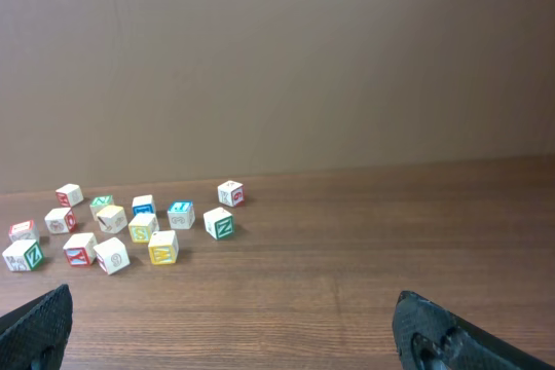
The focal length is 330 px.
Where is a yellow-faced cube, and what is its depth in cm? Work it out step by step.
Position in the image: (164, 247)
Edge pixels: (161, 231), (164, 264)
Span in the image = √((164 − 161)² + (264 − 231)²) = 33 px
True span ≈ 4.1 cm
Distance from the camera = focal length × true span / span in the image = 330 × 4.1 / 33 = 41.0 cm
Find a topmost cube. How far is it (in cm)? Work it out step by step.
Position in the image: (230, 189)
Edge pixels: (218, 193), (244, 193)
Span in the image = 244 − 218 = 26 px
True span ≈ 4.1 cm
Distance from the camera = focal length × true span / span in the image = 330 × 4.1 / 26 = 52.0 cm
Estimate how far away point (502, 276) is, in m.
0.341
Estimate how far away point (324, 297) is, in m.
0.343
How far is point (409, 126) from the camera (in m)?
0.583
